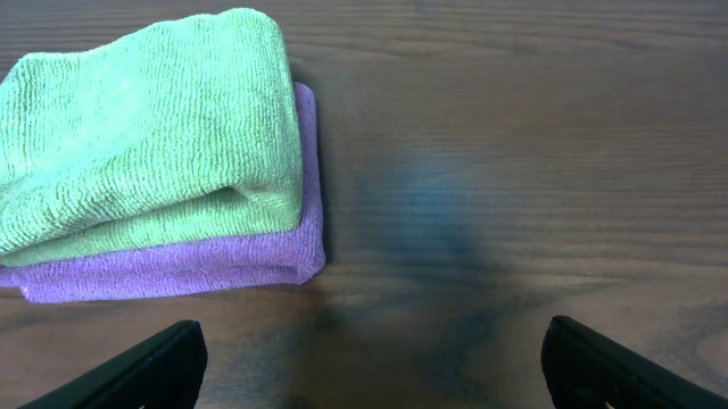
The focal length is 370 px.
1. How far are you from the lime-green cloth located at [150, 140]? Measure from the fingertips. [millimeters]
105 millimetres.
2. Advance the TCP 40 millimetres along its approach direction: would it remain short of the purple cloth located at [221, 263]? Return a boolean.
True
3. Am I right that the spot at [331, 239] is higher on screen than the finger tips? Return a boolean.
True.
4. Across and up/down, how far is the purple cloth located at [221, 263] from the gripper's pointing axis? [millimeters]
Left 66 millimetres, down 26 millimetres.
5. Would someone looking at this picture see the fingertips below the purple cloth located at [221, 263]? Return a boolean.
True.
